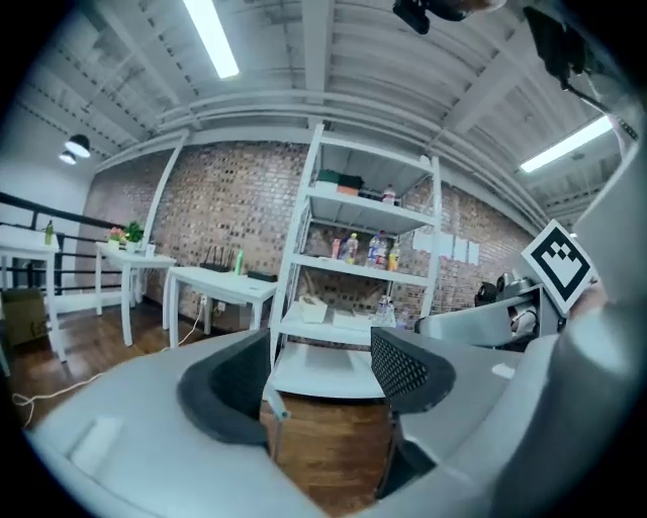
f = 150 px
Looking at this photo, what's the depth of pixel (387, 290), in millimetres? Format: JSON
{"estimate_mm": 1487}
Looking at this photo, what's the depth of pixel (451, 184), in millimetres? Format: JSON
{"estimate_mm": 1641}
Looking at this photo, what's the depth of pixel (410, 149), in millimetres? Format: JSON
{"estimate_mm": 1641}
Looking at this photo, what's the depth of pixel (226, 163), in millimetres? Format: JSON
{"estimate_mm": 1522}
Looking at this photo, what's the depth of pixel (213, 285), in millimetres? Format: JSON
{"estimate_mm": 873}
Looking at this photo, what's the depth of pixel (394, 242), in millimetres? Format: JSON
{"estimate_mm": 1531}
